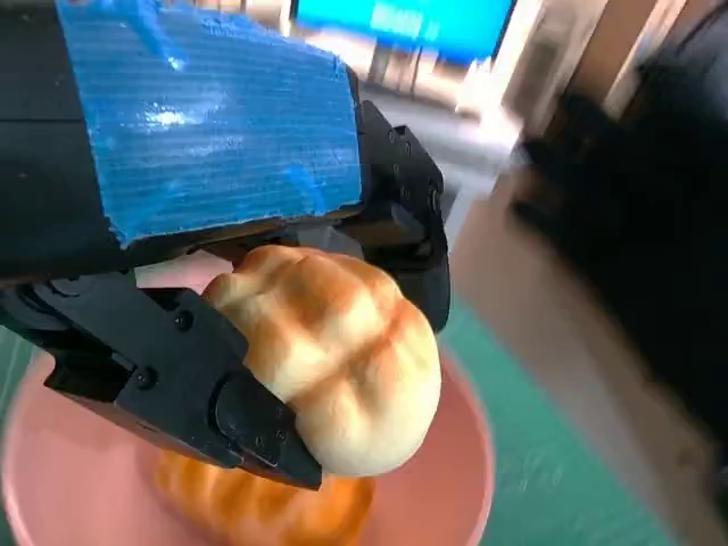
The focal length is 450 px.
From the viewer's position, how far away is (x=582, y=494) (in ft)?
1.035

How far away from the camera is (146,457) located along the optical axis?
0.671 ft

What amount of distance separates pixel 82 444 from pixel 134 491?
0.032 metres

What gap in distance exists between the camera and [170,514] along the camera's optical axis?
0.626 feet

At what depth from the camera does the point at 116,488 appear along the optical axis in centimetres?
18.1

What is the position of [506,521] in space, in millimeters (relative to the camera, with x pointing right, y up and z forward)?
(91, -155, 280)

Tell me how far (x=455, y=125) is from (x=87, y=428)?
101.7 centimetres

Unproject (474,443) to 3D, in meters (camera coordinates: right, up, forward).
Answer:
(0.054, -0.080, 0.213)

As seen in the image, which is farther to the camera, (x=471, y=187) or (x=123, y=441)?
(x=471, y=187)

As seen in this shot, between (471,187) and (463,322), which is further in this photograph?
(471,187)

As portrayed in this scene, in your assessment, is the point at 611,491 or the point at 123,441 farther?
the point at 611,491

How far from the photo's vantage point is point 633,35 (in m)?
2.914

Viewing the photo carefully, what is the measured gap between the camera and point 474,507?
181mm

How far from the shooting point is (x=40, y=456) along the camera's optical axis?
0.497ft

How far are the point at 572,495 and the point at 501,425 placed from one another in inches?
2.61

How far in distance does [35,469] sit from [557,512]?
298mm

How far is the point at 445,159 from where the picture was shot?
102.3 centimetres
